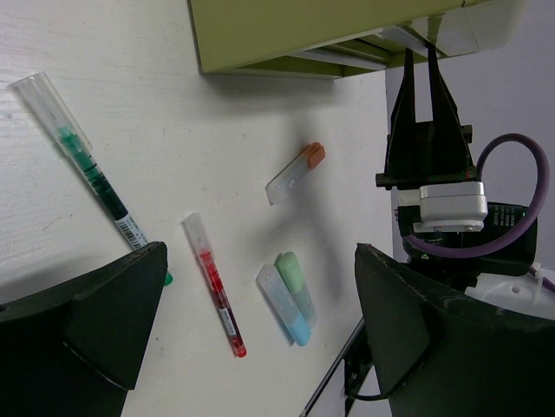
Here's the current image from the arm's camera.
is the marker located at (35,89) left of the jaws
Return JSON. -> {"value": true}
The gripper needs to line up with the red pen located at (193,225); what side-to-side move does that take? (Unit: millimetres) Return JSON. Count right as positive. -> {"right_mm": -52}
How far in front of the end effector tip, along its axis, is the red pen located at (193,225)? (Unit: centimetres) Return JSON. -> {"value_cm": 6.9}
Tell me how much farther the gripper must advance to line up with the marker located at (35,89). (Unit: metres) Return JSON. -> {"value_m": 0.062}
